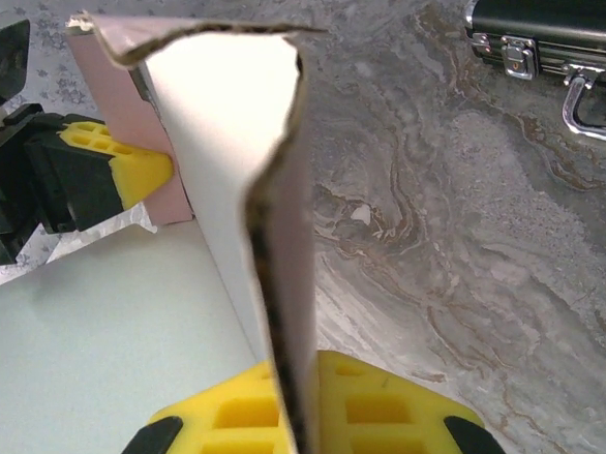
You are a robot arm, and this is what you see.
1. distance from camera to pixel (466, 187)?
32.4 cm
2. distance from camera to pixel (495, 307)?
27.8 cm
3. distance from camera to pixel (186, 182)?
25.4 cm
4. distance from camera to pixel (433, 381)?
28.2 cm
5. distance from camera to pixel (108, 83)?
22.5 cm
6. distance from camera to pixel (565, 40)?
26.8 cm
